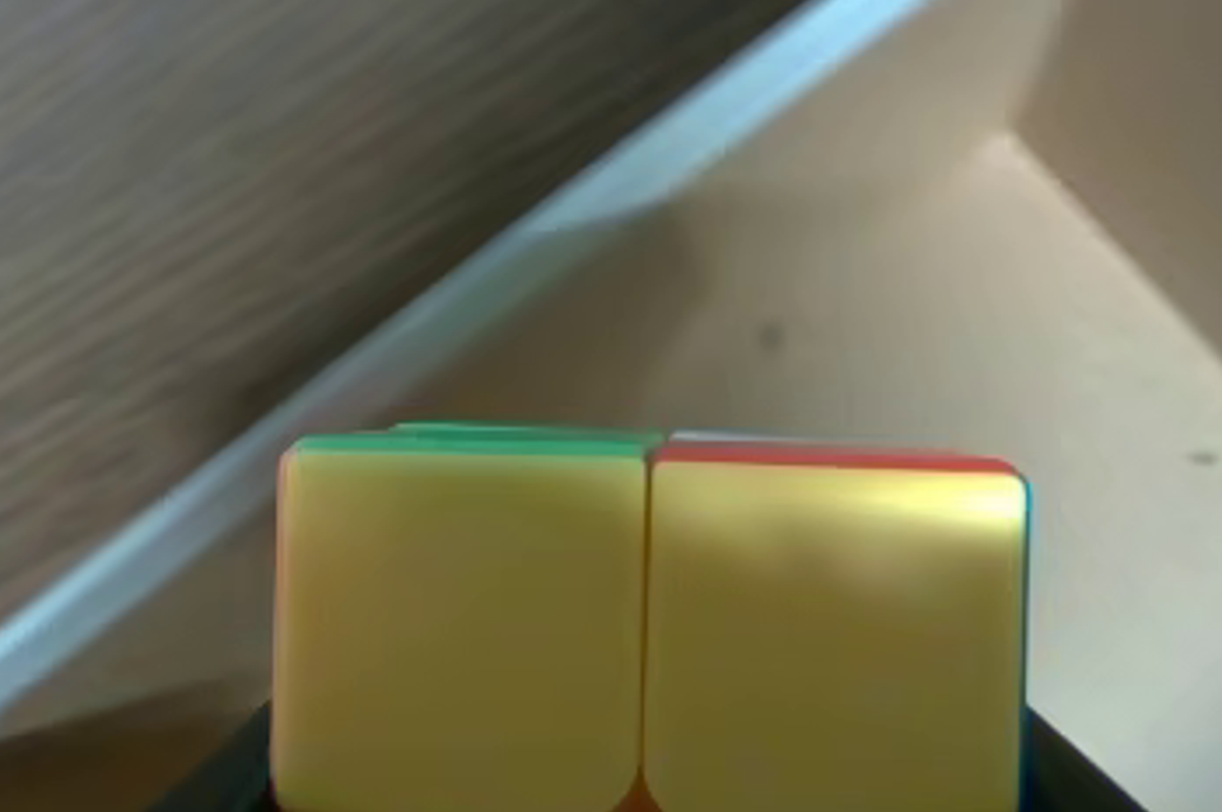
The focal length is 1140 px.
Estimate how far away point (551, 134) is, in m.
0.23
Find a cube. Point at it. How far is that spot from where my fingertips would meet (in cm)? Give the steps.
Where the fingertips would meet: pixel (609, 762), depth ~ 9.5 cm
Cube: pixel (835, 652), depth ~ 7.5 cm
Forward = object depth - fingertip depth = 7.5 - 9.5 = -2.0 cm
Right of the fingertips ~ 1.5 cm
Down from the fingertips ~ -1.4 cm
Straight-line distance = sqrt(forward**2 + right**2 + down**2) = sqrt((-2.0)**2 + 1.5**2 + (-1.4)**2) = 2.9 cm
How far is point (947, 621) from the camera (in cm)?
7.5
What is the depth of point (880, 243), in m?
0.21
